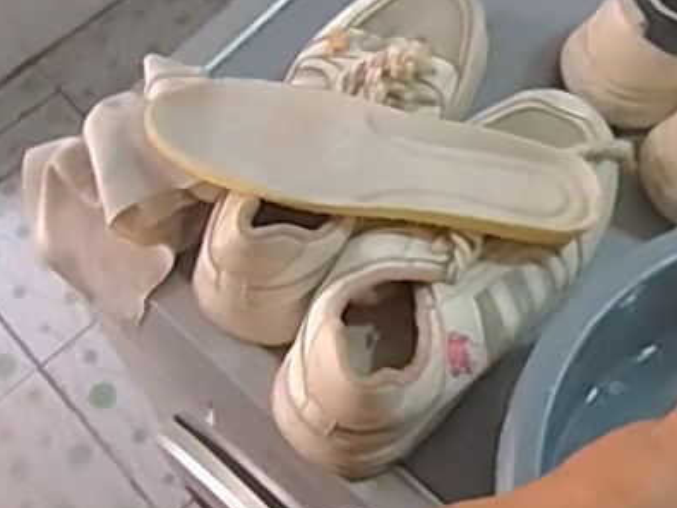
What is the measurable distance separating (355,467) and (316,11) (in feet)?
1.068

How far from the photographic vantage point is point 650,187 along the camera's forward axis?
609mm

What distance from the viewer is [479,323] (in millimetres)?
526

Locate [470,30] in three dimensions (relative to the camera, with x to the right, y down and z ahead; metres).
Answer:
(0.079, -0.135, 0.611)

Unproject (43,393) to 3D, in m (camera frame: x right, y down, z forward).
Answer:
(-0.414, 0.196, 1.406)

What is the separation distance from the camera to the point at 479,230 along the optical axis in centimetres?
54.0

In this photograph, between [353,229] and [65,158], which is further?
[65,158]

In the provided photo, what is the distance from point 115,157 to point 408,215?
0.541 feet

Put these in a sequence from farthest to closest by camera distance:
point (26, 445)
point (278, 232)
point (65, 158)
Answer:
point (26, 445), point (65, 158), point (278, 232)

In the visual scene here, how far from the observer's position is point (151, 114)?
555 mm

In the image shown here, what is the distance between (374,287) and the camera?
0.518m

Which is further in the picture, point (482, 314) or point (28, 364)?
point (28, 364)

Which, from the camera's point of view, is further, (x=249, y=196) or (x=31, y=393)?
(x=31, y=393)

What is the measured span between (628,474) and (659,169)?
10.40 inches

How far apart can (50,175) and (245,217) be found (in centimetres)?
16.6

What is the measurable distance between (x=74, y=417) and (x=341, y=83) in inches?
37.30

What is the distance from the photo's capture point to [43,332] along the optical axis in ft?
4.850

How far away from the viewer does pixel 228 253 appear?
51.8cm

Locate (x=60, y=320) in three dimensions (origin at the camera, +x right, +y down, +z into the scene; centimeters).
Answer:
(-41.2, 9.8, 148.5)

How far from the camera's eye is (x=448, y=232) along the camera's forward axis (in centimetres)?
54.1

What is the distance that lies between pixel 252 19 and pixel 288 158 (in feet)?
0.547

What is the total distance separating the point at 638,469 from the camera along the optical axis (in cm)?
39.2

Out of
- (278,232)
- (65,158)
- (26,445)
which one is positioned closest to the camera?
(278,232)
